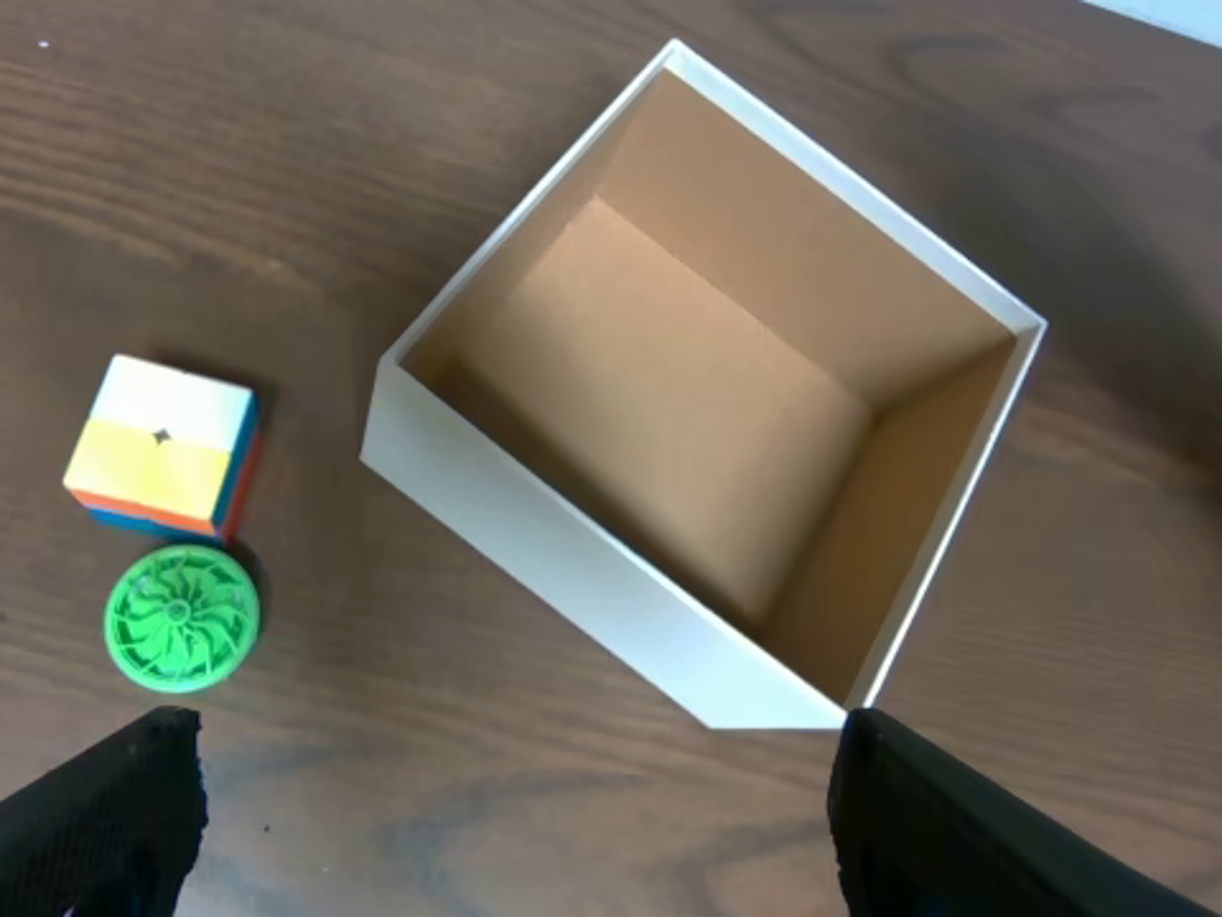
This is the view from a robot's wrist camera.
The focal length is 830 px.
Can the hand, opened 7 centimeters, get around the green disc located at (184, 602)?
yes
What's the camera's distance to the small colour cube located at (156, 472)?
roughly 27.8 centimeters
I want to know how far the green disc located at (184, 602) is from the camera.
roughly 29.0 centimeters
